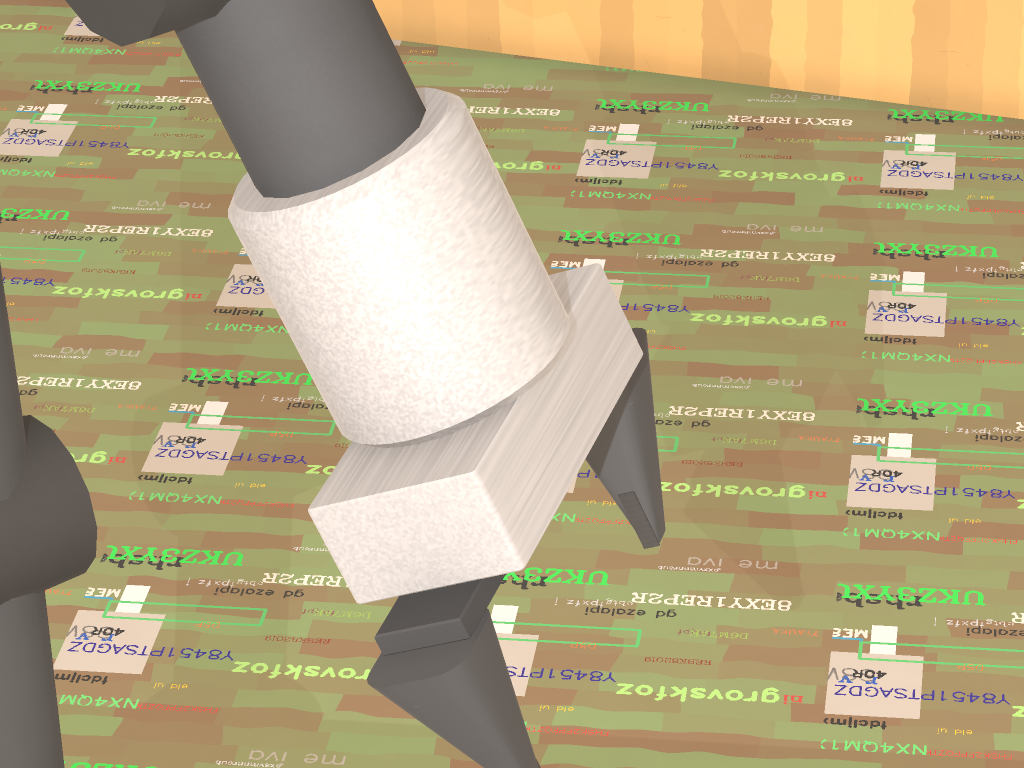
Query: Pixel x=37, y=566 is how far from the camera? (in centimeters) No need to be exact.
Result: The camera is separated from pixel x=37, y=566 by 113 cm.
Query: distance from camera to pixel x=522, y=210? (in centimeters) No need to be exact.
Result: From where the picture was taken, pixel x=522, y=210 is about 331 cm away.
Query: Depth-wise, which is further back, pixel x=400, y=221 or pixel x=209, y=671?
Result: Out of pixel x=400, y=221 and pixel x=209, y=671, the one further from the camera is pixel x=209, y=671.
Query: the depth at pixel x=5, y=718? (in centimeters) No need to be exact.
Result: In this image, the depth of pixel x=5, y=718 is roughly 115 cm.
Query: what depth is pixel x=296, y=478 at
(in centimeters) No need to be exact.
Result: Pixel x=296, y=478 lies at roughly 288 cm from the camera.
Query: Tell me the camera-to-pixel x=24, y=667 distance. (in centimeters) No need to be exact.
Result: The estimated depth of pixel x=24, y=667 from the camera is 115 cm.
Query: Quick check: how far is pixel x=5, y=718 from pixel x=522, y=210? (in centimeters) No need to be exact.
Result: A straight line from pixel x=5, y=718 to pixel x=522, y=210 would be 218 cm long.
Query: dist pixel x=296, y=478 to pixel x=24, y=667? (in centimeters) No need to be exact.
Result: The distance from pixel x=296, y=478 to pixel x=24, y=667 is 174 cm.
